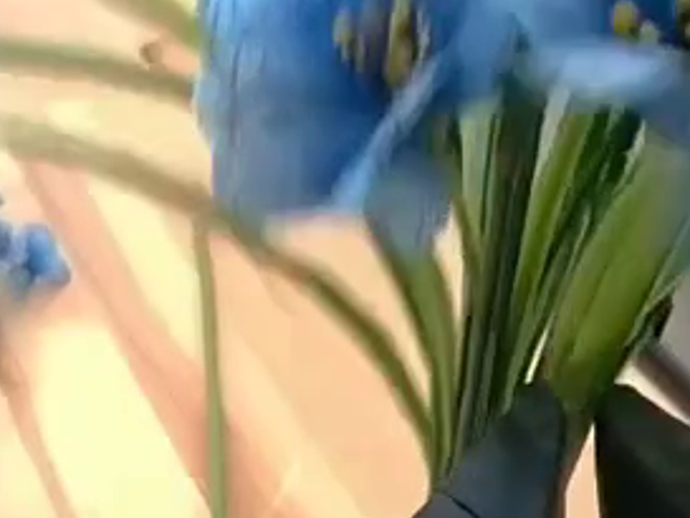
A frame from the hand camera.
Say how much deeper pixel (16, 162) sits than pixel (309, 352). 4.0 inches
Estimate how far from the lens pixel (94, 309) is. 16.2 inches
Tell me how far into the scene pixel (309, 236) sits, measured from the camera. 17.3 inches
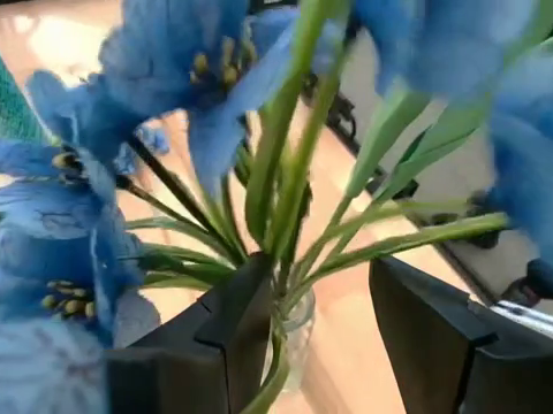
Say how much deeper pixel (256, 378) sits than pixel (159, 336). 0.9 inches
Estimate how far from the lens pixel (451, 358) is. 2.5 inches
Tell me how far into the scene pixel (356, 321) sits, measured from the camera. 13.1 inches
